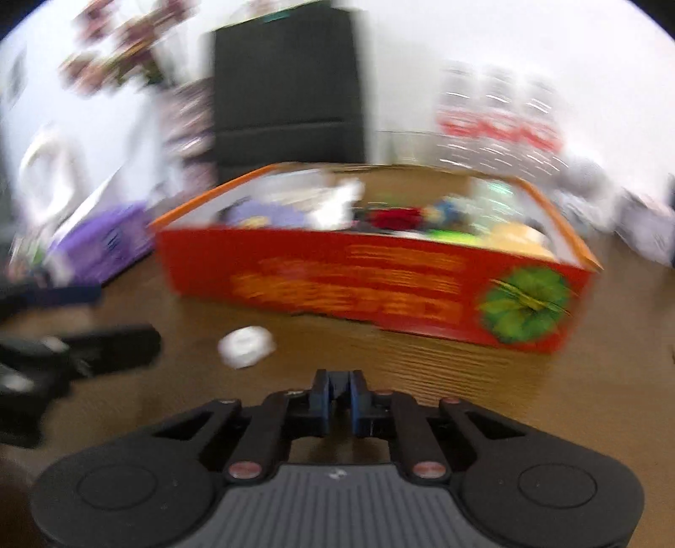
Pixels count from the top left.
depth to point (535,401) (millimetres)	150
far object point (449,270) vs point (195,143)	point (195,143)
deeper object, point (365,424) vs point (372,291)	point (372,291)
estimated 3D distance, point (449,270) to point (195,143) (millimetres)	517
